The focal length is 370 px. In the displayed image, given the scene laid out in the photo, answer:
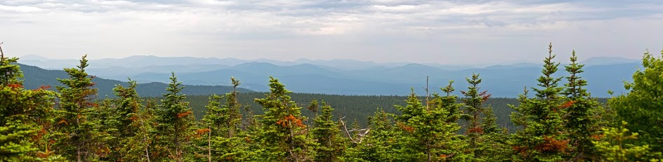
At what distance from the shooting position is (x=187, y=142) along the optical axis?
31.4 meters

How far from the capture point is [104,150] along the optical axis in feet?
92.6

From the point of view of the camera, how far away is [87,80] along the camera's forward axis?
91.8 ft

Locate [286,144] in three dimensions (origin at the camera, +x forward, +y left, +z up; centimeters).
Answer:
(2423, 295, -417)

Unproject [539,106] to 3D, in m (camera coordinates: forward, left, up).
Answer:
(24.44, -13.62, -1.66)

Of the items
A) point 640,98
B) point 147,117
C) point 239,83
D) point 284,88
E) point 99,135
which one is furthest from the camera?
point 147,117

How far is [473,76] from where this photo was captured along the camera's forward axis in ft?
117

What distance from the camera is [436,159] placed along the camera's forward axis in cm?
2288

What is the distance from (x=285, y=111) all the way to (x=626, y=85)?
1837 cm

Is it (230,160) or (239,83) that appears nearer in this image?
(230,160)

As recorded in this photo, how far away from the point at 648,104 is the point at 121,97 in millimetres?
39527

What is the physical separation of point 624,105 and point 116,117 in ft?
124

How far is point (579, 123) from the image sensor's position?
25018mm

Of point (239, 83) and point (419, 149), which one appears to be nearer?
point (419, 149)

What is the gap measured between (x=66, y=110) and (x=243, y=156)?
44.9ft

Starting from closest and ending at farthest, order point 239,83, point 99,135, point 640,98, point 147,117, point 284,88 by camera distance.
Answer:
point 640,98, point 284,88, point 99,135, point 239,83, point 147,117

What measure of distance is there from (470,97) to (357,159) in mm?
14916

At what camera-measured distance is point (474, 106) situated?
35.2 meters

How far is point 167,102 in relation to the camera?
104 ft

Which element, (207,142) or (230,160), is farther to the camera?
(207,142)

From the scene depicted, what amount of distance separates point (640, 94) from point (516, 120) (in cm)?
1101

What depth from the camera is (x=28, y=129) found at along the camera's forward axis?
15541 mm

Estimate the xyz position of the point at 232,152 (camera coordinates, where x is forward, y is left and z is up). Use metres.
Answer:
(24.46, 6.59, -4.78)
